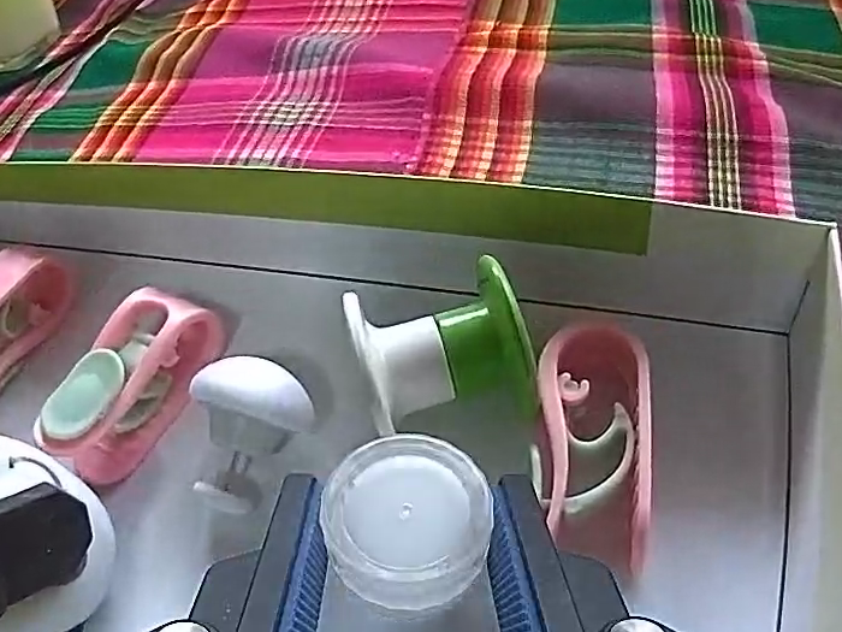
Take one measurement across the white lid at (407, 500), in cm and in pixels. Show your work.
True size ≈ 2.9 cm
Opposite edges: (407, 435), (407, 612)
Size in pixels = 612 − 435 = 177 px
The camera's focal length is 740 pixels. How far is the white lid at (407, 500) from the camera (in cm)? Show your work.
Distance from the camera = focal length × true size / size in pixels = 740 × 2.9 / 177 = 12.1 cm
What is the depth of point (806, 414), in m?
0.128
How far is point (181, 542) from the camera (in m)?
0.147
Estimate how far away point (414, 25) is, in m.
0.264
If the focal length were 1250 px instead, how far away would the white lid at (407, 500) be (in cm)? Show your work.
Distance from the camera = focal length × true size / size in pixels = 1250 × 2.9 / 177 = 20.5 cm
